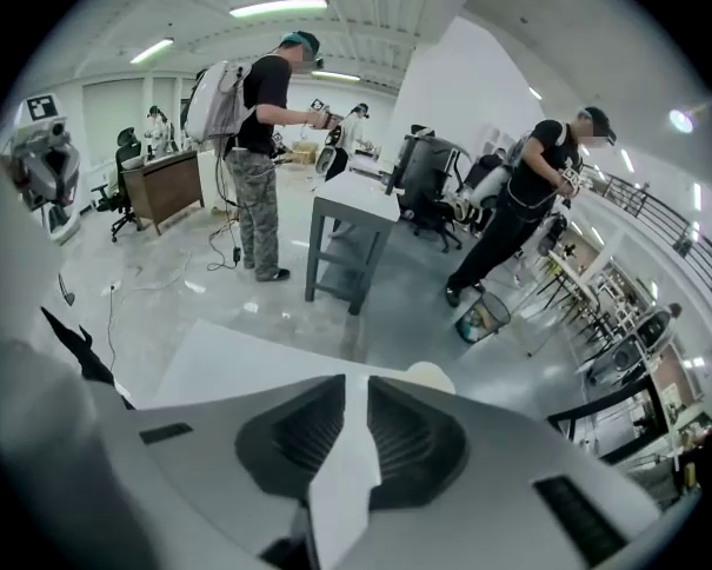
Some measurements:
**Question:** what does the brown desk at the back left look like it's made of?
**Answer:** It looks like it's made of wood.

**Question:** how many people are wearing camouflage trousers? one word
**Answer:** One

**Question:** Is it the case that the bin located at <485, 317> lies farther from the camera than the point at <451, 158>? Reply YES or NO.
**Answer:** NO

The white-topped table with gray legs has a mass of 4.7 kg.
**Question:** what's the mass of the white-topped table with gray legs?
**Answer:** The white-topped table has a mass of 4.7 kg.

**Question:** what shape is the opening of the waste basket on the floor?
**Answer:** The opening of the waste basket is round.

